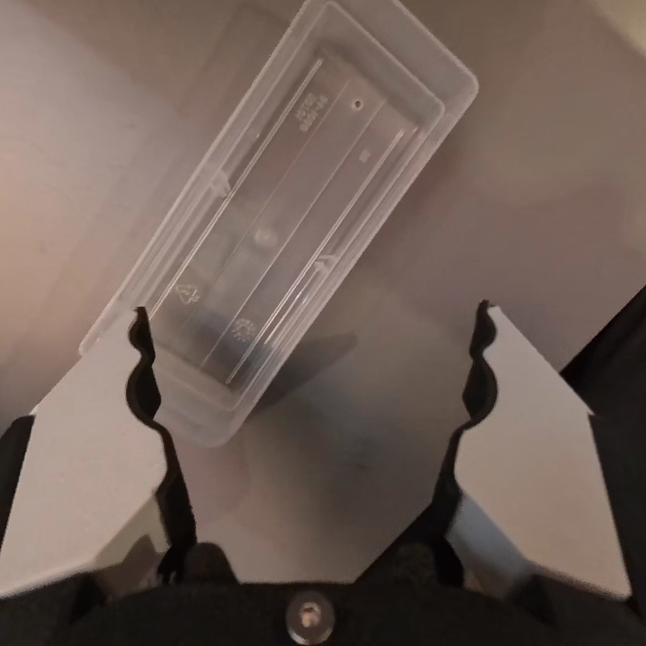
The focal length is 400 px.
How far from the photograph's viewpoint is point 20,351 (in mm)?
153

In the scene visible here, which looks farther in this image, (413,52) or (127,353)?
(413,52)

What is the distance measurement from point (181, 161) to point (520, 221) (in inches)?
5.72

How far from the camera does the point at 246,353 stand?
0.554 feet

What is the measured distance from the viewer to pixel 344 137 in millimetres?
162

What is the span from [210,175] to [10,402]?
0.397ft

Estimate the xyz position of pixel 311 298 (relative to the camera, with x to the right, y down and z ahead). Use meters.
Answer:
(-0.005, -0.010, 0.170)

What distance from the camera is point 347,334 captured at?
0.175 meters

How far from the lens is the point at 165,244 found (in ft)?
0.513

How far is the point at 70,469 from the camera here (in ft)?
0.228

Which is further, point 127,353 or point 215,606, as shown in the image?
point 127,353

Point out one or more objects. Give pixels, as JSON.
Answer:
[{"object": "clear plastic drawer", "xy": [280, 194]}]

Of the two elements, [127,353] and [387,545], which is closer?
[127,353]

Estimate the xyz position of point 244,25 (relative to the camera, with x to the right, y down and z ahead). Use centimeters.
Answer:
(-2.9, -10.8, 15.0)

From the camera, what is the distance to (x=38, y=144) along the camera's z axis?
0.144 meters

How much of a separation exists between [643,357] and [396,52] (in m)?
0.200

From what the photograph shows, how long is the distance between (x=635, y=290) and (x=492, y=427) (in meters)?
0.168

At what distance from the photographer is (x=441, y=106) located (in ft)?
0.548
